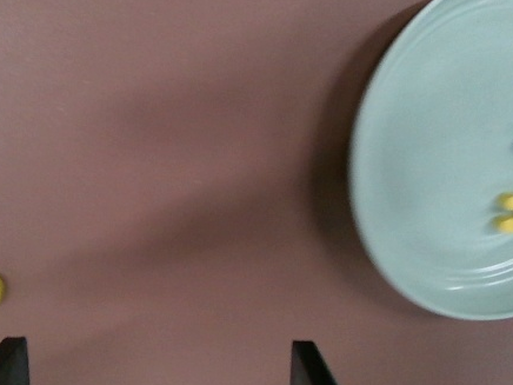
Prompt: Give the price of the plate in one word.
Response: Unknown

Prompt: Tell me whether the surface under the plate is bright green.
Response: No, the surface is a brownish pink.

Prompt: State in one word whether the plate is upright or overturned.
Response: Upright

Prompt: image from the wrist: is it up or down to get on the green plate at 450,137
Response: up

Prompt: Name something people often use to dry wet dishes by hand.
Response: A dish towel

Prompt: gripper pushed 7 centimetres where it points... still short of the green plate at 450,137? Answer yes or no.
Response: yes

